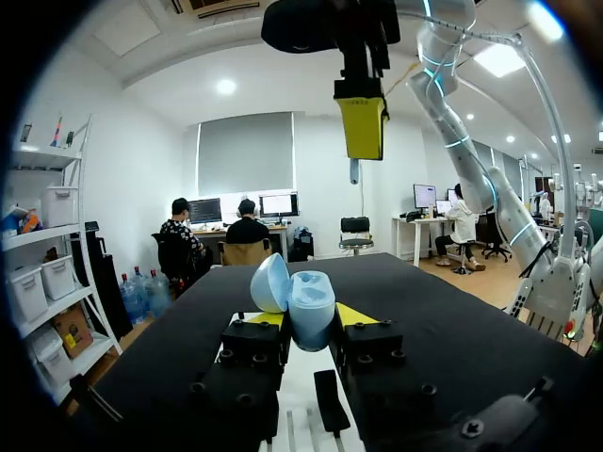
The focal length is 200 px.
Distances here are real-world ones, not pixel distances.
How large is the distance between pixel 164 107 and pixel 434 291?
3208 mm

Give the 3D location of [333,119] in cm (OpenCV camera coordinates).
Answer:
(35.4, -179.0, 284.4)

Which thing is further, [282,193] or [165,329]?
[282,193]

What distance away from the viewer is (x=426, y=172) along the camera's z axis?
2826 millimetres

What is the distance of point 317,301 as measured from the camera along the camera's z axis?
0.316ft

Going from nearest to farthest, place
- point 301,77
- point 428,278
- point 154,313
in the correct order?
point 428,278 < point 154,313 < point 301,77

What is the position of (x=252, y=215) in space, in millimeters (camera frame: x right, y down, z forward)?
(-573, -142, 1865)

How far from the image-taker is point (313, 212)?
290.0 centimetres

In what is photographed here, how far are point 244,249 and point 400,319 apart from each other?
4.757 feet

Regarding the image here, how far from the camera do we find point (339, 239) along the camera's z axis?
2953mm

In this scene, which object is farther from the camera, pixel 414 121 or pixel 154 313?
pixel 414 121

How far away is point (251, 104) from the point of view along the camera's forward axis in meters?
2.36

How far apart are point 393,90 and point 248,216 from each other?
2464 mm

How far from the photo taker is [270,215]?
273.2cm

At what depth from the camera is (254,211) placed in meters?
1.95

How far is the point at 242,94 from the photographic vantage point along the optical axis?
80.46 inches

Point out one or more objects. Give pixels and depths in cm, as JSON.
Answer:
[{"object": "case", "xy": [307, 311], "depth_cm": 9.2}]

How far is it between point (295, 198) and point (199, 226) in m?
1.43
